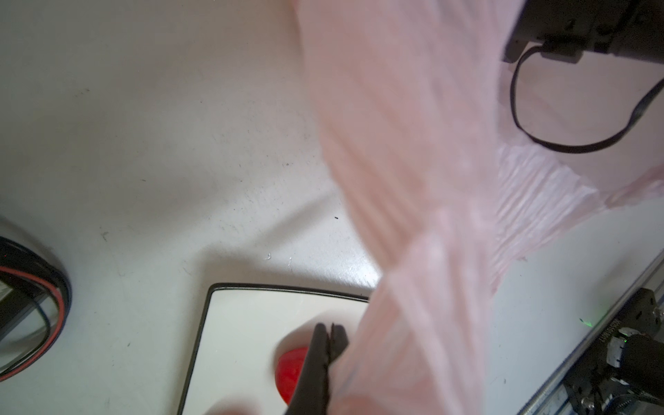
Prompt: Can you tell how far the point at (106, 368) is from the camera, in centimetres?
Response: Measured from the camera, the point at (106, 368) is 15.7 centimetres away.

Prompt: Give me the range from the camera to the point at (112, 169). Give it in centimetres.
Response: The estimated depth of the point at (112, 169) from the camera is 15.2 centimetres.

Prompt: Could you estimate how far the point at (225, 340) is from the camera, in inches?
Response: In this image, the depth of the point at (225, 340) is roughly 6.5 inches.

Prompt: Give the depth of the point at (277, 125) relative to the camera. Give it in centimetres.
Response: Along the camera's viewing axis, the point at (277, 125) is 17.9 centimetres out.

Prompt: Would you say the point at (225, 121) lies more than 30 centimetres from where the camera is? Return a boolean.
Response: false

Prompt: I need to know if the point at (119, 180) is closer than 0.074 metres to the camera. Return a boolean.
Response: false

